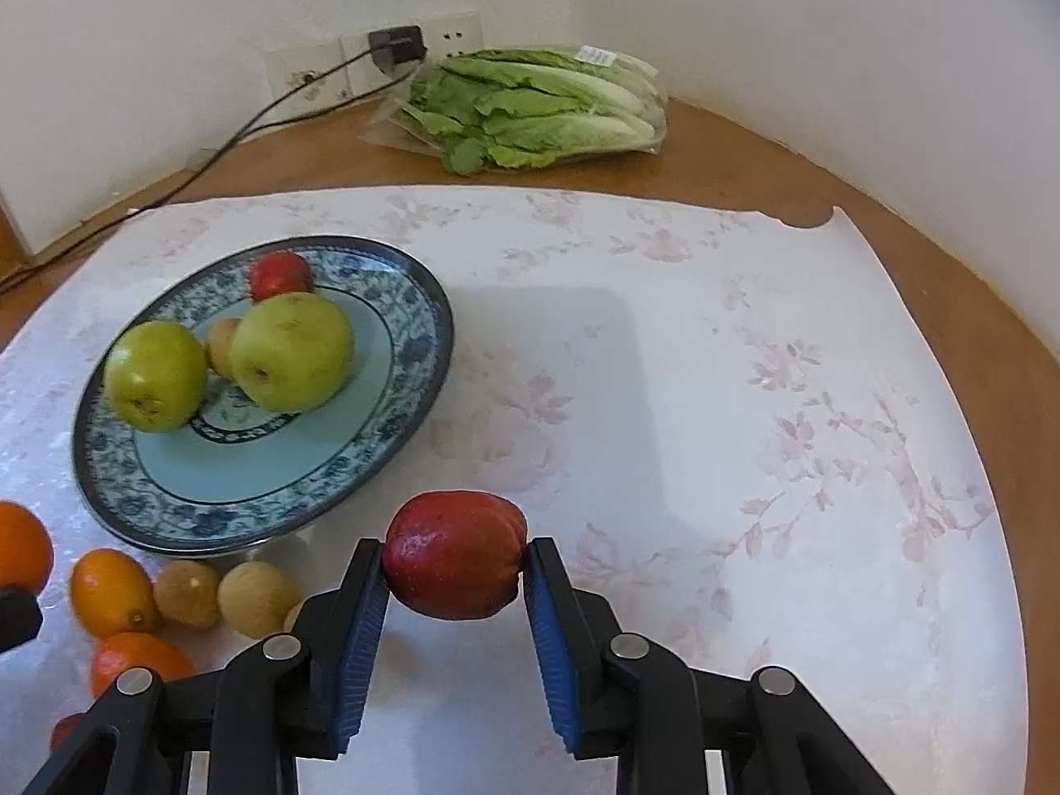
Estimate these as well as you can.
Scanning the photo from its right edge to its left, does the centre come after or before the blue patterned plate located at <244, 474>?
before
If both were moved onto an empty tray, which would take up more of its surface, the bagged lettuce or the red fruit located at <456, 547>?
the bagged lettuce
Which would take more copies to span the length of a table: the bagged lettuce or the red fruit located at <456, 547>?
the red fruit
If a sensor reports each object's distance from the lens in meters, which reading would be lower, the bagged lettuce or the red fruit located at <456, 547>?
the red fruit
Which side, left or right, should the arm veer to deliberately nudge the blue patterned plate located at <244, 474>?
left
